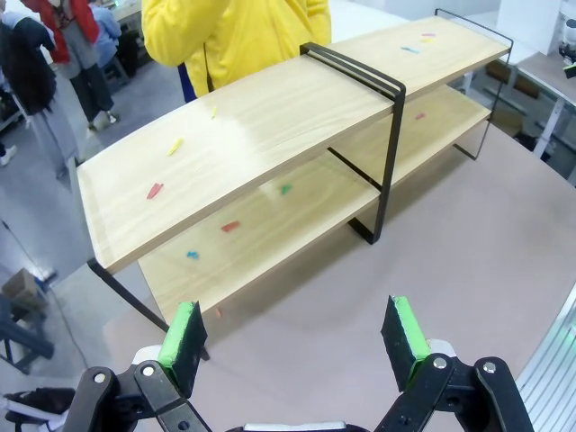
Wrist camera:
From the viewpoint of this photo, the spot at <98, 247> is 12 inches away.
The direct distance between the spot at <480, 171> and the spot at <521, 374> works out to 21 inches.
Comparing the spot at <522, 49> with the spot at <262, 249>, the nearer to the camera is the spot at <262, 249>.
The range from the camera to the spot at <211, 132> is 15 inches.
